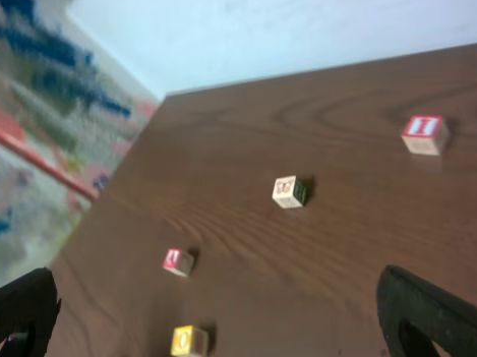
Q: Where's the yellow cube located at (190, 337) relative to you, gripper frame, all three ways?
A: 2.6cm left, 26.2cm down, 19.7cm forward
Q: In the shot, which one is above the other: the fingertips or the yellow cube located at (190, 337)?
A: the fingertips
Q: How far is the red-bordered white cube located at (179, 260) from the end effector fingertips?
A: about 40.3cm
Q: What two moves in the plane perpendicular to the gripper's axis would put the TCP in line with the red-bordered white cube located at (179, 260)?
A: 4.9cm left, 24.7cm down
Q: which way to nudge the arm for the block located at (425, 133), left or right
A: right
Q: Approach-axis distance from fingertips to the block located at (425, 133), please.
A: about 24.7cm
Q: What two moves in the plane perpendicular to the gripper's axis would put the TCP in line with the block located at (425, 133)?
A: 21.4cm right, 3.0cm down
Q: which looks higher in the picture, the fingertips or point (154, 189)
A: point (154, 189)
